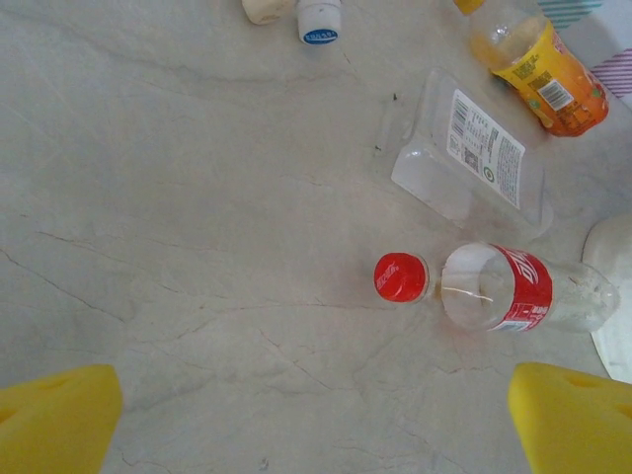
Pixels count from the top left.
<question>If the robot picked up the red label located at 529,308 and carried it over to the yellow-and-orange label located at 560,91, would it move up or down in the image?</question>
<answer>Up</answer>
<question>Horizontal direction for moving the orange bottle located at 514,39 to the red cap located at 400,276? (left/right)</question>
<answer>Left</answer>
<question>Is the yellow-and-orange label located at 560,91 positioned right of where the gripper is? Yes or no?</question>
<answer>Yes</answer>
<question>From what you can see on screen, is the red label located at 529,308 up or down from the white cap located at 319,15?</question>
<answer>Down</answer>
